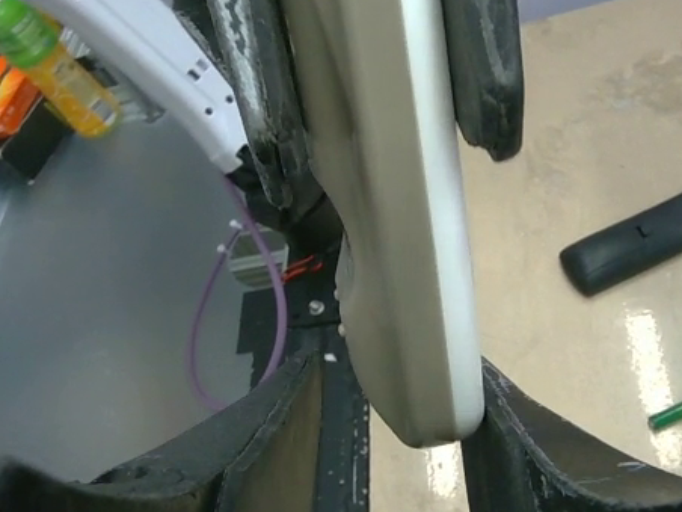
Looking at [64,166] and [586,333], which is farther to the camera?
[64,166]

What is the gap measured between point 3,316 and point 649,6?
0.792 m

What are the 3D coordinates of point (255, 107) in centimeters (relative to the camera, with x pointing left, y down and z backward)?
(1.0, -1.7, -7.2)

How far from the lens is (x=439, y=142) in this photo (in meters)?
0.082

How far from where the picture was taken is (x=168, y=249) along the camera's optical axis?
0.665 m

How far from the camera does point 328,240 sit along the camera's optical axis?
22.06 inches

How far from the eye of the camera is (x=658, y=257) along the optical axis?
448 millimetres

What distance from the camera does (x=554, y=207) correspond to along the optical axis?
0.521 metres

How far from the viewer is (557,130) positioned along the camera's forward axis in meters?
0.566

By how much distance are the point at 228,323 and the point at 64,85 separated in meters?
0.410

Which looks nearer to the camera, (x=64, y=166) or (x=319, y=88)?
(x=319, y=88)

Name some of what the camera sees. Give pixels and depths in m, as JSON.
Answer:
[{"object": "remote control", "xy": [396, 189], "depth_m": 0.084}]

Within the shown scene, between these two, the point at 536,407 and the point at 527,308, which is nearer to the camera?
the point at 536,407

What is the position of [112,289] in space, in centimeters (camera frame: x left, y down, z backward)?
(24.7, 3.7, -66.5)

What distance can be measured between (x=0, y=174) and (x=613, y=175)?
2.450 ft

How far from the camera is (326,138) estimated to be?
9.0cm

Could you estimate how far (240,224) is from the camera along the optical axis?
2.095 feet

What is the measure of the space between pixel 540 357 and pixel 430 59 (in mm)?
415
